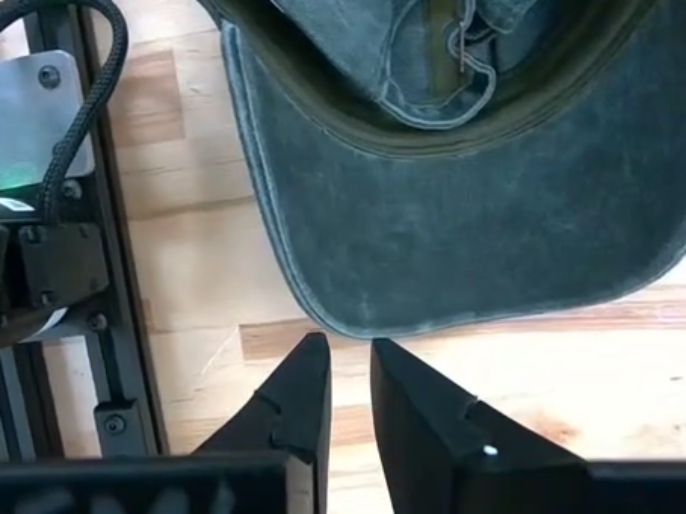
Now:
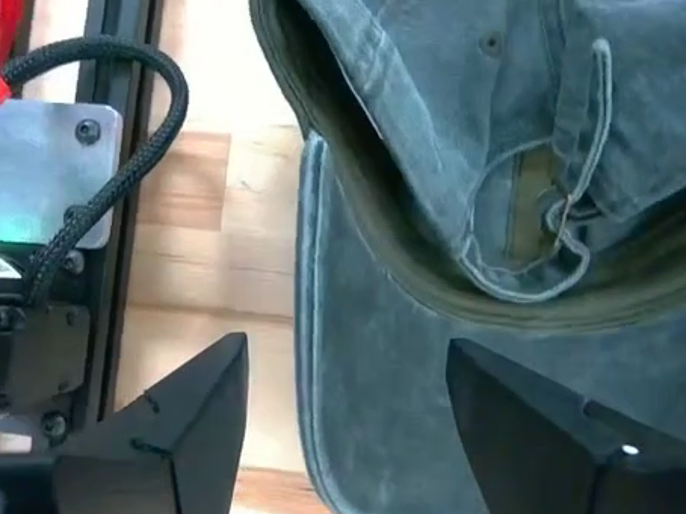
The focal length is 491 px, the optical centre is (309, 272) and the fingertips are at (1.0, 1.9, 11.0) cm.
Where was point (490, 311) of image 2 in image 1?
[424, 144]
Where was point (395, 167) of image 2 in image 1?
[302, 34]
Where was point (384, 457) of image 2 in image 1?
[358, 281]
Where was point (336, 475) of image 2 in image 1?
[319, 299]
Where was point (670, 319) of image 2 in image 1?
[570, 109]
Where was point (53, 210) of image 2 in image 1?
[41, 152]
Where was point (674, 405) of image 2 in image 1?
[584, 181]
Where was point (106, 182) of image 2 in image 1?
[76, 113]
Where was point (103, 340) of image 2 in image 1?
[116, 250]
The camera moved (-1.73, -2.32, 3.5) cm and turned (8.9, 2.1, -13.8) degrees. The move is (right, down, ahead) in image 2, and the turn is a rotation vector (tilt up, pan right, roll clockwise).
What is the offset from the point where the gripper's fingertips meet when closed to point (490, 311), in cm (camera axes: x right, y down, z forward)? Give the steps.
In image 1: (424, 144)
Lens distortion: small
Corrected for the turn = (424, 144) rotated by (-8.9, -2.1, 13.8) degrees = (420, 251)
Shift in x = 420 - 490 = -70 px
Pixels from centre = 420 - 309 = 111 px
Depth = (focal length * move right - pixels from centre * move ahead) / shift = (491 * (-1.73) - 111 * 3.5) / (-70) = (-849.43 - 388.5) / (-70) = -1237.93 / (-70) = 17.7 cm
Right of the camera = (x - centre x) * depth / focal length = (490 - 309) * 17.7 / 491 = 6.5 cm
Down from the camera = (y - centre y) * depth / focal length = (311 - 272) * 17.7 / 491 = 1.4 cm
From the fingertips = (right, down, depth) - fingertips = (6.5, 1.4, 17.7) - (1.0, 1.9, 11.0) = (5.5, -0.5, 6.7) cm
Between the fingers? no
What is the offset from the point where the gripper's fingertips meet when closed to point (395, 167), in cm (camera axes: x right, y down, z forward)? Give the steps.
In image 1: (302, 34)
Lens distortion: small
Corrected for the turn = (302, 34) rotated by (-8.9, -2.1, 13.8) degrees = (330, 124)
Shift in x = 330 - 395 = -65 px
Pixels from centre = 330 - 309 = 21 px
Depth = (focal length * move right - pixels from centre * move ahead) / shift = (491 * (-1.73) - 21 * 3.5) / (-65) = (-849.43 - 73.5) / (-65) = -922.93 / (-65) = 14.2 cm
Right of the camera = (x - centre x) * depth / focal length = (395 - 309) * 14.2 / 491 = 2.5 cm
Down from the camera = (y - centre y) * depth / focal length = (167 - 272) * 14.2 / 491 = -3.0 cm
From the fingertips = (right, down, depth) - fingertips = (2.5, -3.0, 14.2) - (1.0, 1.9, 11.0) = (1.5, -4.9, 3.2) cm
Between the fingers? no
